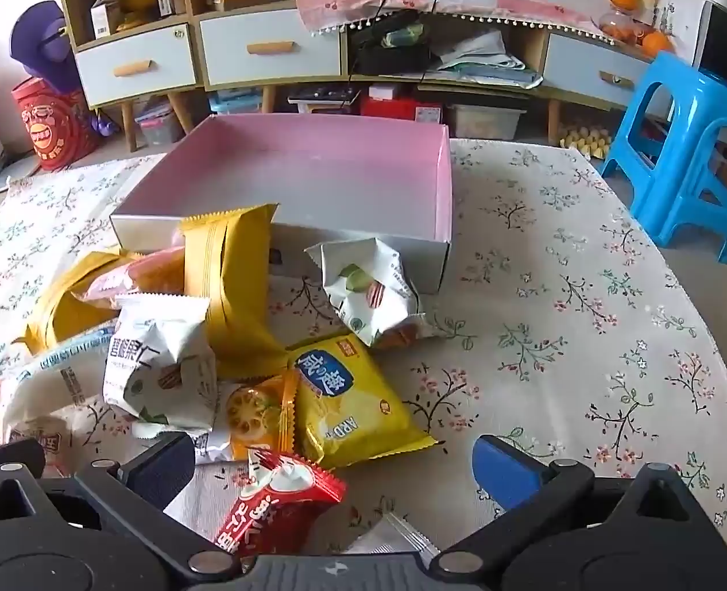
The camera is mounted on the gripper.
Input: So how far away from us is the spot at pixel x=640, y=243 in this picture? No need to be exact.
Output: 35cm
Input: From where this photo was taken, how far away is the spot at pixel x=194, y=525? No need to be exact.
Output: 17cm
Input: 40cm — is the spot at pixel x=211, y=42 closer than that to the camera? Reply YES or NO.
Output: NO
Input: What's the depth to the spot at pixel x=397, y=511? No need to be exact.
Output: 18cm
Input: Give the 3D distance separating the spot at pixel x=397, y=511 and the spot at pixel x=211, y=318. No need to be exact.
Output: 14cm
